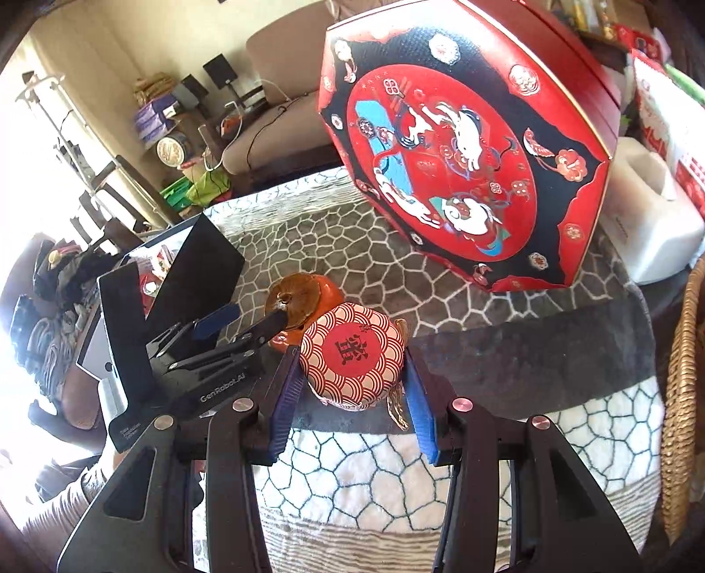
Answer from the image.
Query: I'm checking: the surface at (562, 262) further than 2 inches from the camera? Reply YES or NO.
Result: YES
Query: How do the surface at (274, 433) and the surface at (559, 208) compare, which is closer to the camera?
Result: The surface at (274, 433)
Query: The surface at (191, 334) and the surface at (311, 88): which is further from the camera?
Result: The surface at (311, 88)
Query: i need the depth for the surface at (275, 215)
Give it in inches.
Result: Approx. 19.1 inches
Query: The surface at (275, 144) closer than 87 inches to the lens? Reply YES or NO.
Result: YES
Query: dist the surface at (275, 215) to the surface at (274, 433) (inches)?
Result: Approx. 18.5 inches
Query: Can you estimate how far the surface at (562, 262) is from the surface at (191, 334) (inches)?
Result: Approx. 12.2 inches
